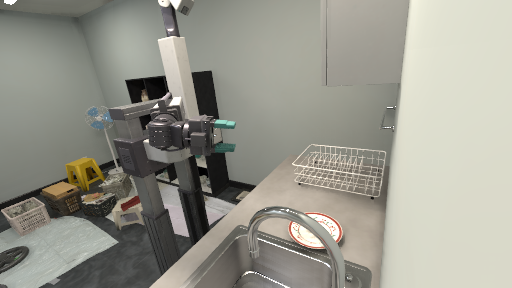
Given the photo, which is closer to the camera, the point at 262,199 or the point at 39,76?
the point at 262,199

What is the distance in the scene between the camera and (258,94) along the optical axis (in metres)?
2.379

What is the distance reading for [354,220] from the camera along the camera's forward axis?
89.3 cm

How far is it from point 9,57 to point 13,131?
1.024 m

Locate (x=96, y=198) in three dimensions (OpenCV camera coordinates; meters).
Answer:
(-2.001, 0.684, 2.774)

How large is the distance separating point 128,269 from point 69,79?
133.35 inches

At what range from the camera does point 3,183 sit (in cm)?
311.5

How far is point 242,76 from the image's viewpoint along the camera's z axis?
7.896 feet

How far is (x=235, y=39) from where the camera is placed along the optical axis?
2.302 metres

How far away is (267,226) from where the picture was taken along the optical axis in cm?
91.2

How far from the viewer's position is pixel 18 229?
97.00 inches

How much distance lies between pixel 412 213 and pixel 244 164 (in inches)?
108.05

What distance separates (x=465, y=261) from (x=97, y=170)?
14.410ft

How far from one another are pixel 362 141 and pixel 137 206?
2392 mm

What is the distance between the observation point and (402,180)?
18.0 cm

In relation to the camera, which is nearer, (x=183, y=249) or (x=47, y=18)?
(x=183, y=249)

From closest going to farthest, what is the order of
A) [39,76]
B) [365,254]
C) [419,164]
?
[419,164], [365,254], [39,76]

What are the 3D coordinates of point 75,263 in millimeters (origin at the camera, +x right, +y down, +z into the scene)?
(-1651, 1093, 2022)

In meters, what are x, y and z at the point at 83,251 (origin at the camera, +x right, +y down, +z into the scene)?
(-1.684, 1.049, 2.158)

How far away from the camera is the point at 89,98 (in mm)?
3902

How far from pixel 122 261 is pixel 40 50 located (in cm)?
344.9

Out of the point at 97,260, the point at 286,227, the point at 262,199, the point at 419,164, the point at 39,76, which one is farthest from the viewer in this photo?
the point at 39,76

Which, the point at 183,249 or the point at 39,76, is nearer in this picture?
the point at 183,249
